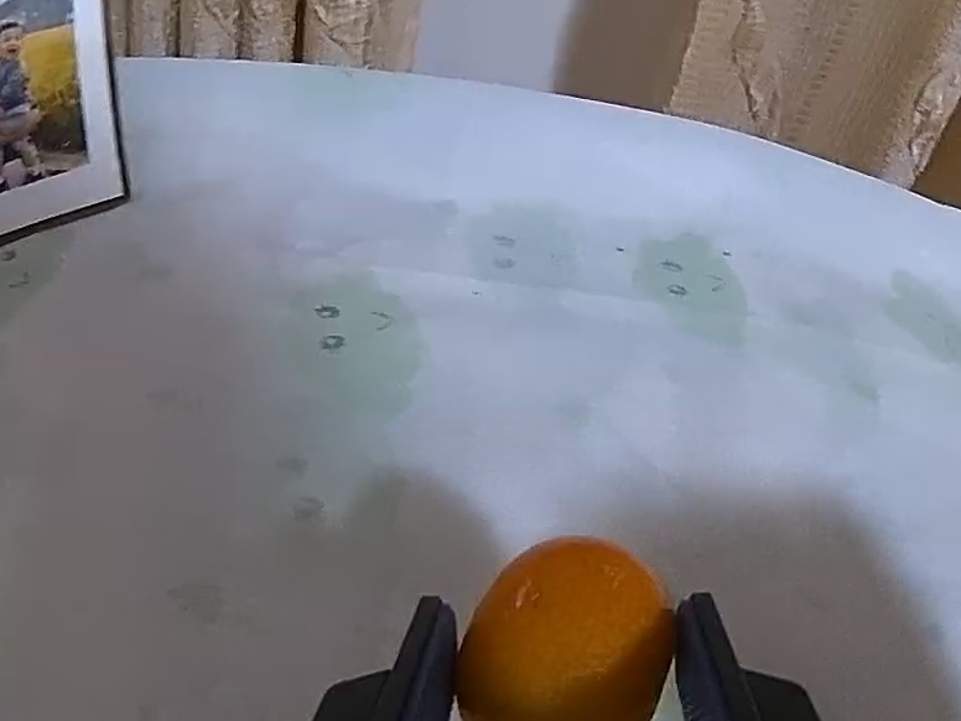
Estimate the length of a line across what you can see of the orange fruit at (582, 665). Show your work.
True size ≈ 3.3 cm
Endpoints: (470, 620), (659, 696)
Size in pixels = sqrt((659 - 470)^2 + (696 - 620)^2) = 204 px
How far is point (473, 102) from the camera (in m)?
0.305
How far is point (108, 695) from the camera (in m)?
0.139
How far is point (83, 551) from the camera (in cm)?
16.0
